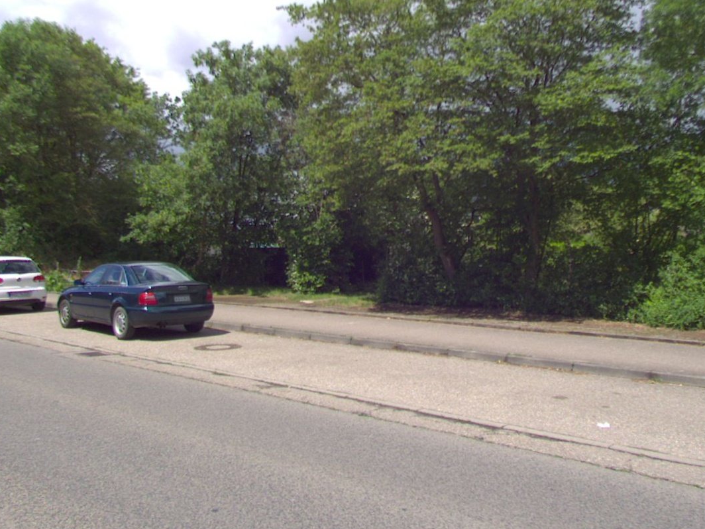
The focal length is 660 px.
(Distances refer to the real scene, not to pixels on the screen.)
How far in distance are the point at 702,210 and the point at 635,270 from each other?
4.04 meters

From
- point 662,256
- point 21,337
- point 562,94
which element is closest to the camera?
point 21,337

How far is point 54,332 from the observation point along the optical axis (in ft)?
45.0

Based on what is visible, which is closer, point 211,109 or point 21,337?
point 21,337

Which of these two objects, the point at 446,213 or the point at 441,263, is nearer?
the point at 441,263

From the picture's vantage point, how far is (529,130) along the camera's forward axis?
1975cm

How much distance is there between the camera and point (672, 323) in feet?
54.0

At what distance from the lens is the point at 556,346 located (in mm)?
10174

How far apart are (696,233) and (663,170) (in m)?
1.89

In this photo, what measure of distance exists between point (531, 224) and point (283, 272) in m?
16.6

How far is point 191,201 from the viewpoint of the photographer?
2753 cm

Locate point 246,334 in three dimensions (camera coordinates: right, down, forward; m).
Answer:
(-2.09, 1.32, 13.11)

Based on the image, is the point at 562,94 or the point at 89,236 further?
the point at 89,236

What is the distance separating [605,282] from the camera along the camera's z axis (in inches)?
804

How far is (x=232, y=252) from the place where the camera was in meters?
30.9

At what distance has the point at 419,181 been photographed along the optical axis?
21312 mm

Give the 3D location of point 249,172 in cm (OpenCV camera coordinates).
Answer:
(-503, -439, 3223)

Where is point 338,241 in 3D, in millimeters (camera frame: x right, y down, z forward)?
(-592, -972, 28262)

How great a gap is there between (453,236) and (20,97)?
59.2 ft

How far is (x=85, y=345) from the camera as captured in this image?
39.1 feet

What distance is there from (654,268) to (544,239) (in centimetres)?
347

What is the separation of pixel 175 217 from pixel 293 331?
17.2 meters

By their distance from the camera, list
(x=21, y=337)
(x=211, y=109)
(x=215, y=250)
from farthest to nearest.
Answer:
(x=215, y=250) > (x=211, y=109) > (x=21, y=337)
